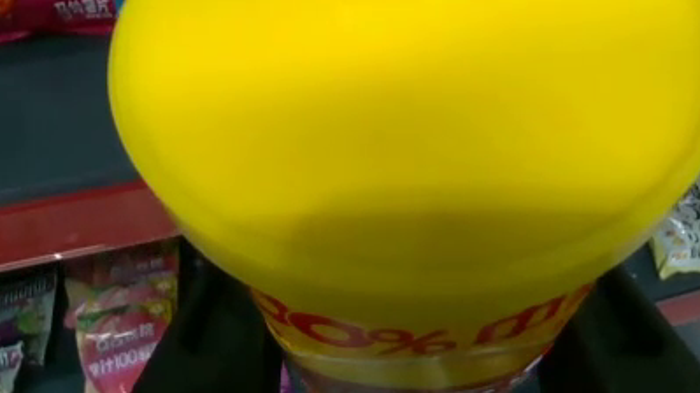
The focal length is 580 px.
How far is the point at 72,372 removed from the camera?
68.9 cm

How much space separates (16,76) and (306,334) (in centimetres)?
43.1

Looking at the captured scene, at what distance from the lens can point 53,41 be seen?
0.440 metres

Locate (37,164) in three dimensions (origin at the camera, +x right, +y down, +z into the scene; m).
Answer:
(-0.188, -0.019, 0.344)

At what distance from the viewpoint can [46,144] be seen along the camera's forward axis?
356mm

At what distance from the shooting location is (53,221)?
33.4cm

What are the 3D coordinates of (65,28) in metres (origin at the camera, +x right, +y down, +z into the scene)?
(-0.218, -0.128, 0.439)

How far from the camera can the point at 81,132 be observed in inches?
14.31

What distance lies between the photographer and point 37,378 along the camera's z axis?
684 millimetres

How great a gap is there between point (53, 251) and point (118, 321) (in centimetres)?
37.8

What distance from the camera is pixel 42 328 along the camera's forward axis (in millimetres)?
717

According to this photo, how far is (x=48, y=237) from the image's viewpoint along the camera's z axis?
337 mm

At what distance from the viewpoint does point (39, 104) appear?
0.388m

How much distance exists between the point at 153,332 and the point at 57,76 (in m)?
0.365

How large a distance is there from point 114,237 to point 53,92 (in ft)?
0.419

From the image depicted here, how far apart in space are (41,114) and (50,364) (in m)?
0.441

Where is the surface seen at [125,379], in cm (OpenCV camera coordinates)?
(-25.8, 21.2, 65.2)
